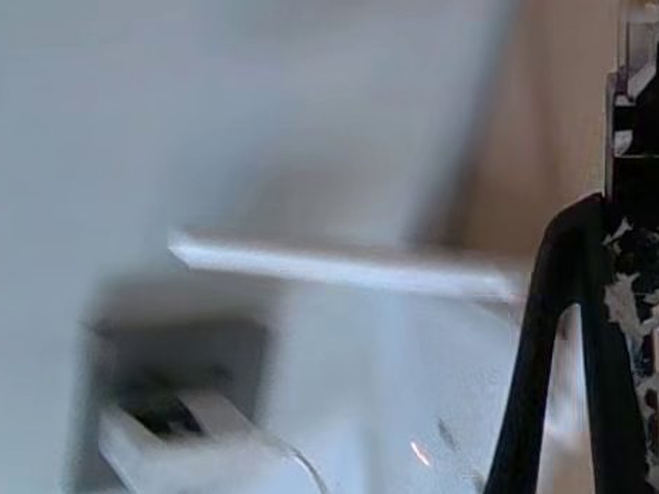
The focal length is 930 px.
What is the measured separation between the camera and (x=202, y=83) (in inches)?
17.56

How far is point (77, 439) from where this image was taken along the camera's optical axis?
48.6 cm

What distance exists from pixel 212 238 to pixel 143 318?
0.07 metres

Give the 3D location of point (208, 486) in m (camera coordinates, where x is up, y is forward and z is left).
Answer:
(-0.116, 0.470, 0.056)

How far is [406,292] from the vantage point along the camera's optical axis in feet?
1.71

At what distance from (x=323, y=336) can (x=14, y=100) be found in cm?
20.0

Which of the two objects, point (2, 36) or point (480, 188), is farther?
point (480, 188)

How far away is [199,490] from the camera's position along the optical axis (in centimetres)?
47.1

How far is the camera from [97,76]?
16.72 inches

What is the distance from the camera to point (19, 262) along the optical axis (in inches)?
17.37

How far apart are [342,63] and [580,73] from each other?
0.12 meters

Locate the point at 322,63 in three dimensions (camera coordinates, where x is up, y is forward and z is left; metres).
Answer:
(0.090, 0.467, 0.001)

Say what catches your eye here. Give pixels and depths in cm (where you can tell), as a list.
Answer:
- router [410,375]: 52.2 cm
- ethernet cable [651,83]

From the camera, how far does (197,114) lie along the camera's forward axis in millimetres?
450

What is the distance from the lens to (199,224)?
0.47 m

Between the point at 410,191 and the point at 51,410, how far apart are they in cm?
20.8
